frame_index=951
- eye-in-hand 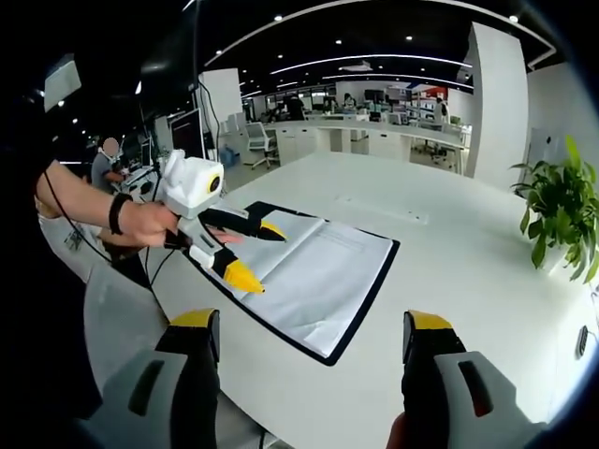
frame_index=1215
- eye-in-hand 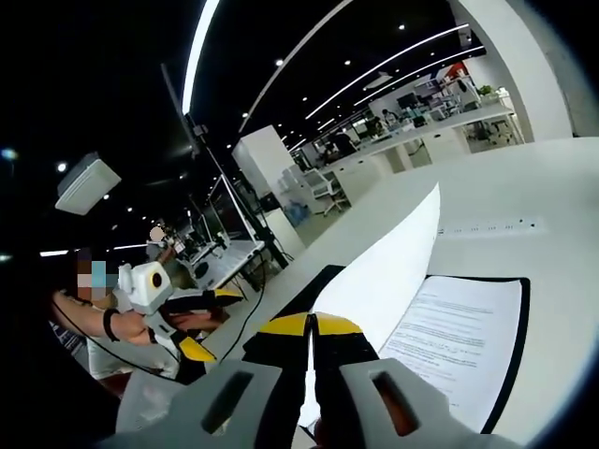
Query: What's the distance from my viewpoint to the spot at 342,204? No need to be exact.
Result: 353 cm
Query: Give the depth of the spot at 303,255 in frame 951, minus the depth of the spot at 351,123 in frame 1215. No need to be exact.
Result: -462 cm
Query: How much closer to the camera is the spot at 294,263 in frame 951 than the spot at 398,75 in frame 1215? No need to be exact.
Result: 374 cm
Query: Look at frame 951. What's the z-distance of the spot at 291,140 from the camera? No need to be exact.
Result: 279 cm
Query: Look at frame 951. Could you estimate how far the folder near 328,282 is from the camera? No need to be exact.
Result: 35 cm
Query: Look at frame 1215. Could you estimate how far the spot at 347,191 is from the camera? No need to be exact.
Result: 301 cm
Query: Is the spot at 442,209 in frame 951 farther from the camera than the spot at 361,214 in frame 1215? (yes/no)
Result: no
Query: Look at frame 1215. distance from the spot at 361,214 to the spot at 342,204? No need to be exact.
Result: 284 cm
